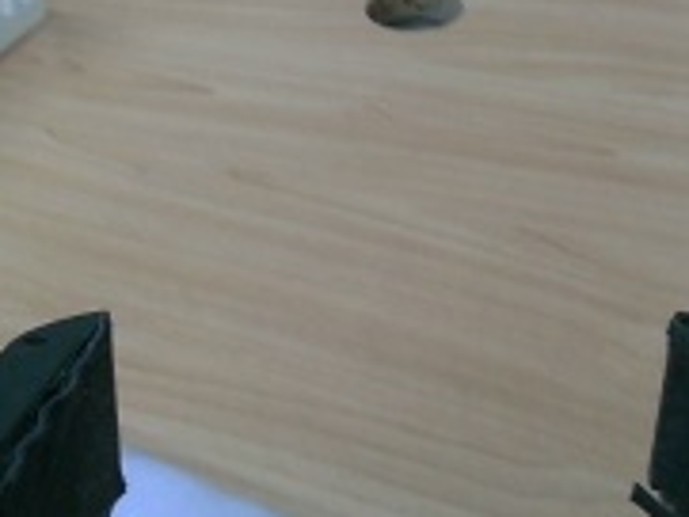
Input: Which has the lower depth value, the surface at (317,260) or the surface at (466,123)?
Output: surface at (317,260)
